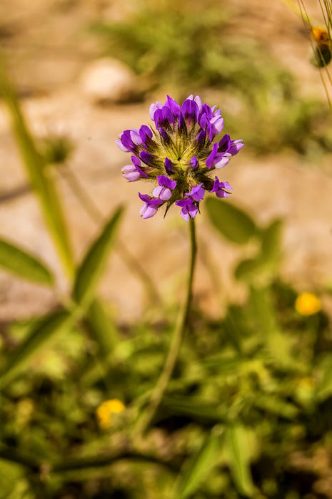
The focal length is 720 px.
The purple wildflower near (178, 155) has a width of 3.5 cm.
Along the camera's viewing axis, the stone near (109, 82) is 51.9 cm out.
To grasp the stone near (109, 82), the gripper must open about 4.3 cm.
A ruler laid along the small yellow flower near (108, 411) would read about 1.2 cm.
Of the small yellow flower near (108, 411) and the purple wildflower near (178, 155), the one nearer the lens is the purple wildflower.
